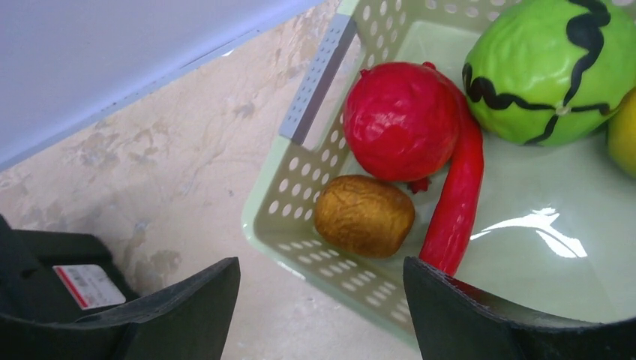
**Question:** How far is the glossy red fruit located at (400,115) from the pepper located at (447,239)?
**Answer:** Roughly 78mm.

